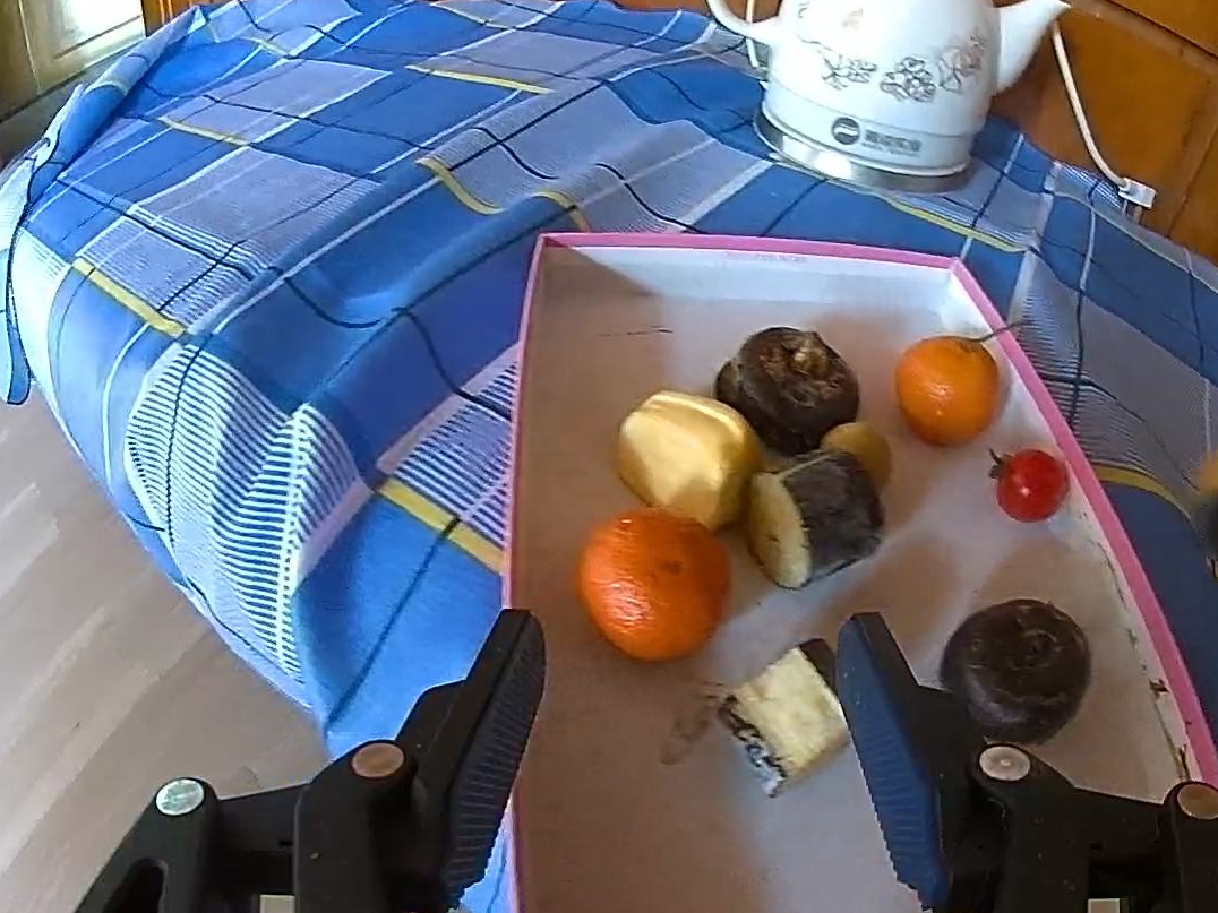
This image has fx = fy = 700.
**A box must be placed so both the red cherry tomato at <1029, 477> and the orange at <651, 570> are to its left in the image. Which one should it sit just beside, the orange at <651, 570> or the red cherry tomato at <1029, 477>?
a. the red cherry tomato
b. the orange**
a

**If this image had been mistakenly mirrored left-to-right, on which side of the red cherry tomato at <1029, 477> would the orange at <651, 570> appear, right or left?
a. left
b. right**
b

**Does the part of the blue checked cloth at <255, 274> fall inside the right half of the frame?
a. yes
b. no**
b

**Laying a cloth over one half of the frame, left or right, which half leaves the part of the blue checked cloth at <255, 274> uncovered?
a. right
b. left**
a

